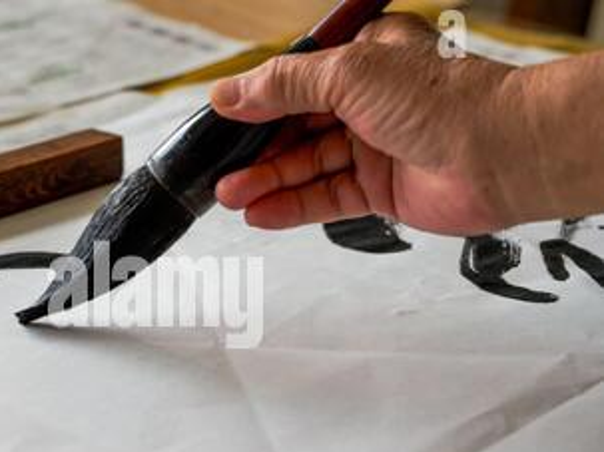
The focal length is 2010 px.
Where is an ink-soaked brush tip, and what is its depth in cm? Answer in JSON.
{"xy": [112, 241], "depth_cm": 97.9}
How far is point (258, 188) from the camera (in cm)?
102.0
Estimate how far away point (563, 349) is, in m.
0.996
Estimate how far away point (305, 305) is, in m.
1.034
